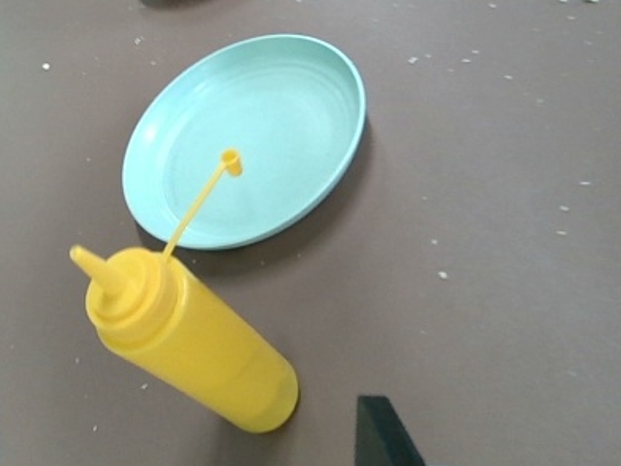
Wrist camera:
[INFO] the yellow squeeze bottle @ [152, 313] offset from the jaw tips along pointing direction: 8.1 centimeters.
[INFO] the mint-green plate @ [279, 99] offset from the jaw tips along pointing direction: 33.8 centimeters.
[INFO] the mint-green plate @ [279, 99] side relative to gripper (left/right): Right.
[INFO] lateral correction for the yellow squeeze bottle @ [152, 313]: 1.6 centimeters left.
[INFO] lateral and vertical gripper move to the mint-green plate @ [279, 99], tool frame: 5.9 centimeters right / 9.0 centimeters up.
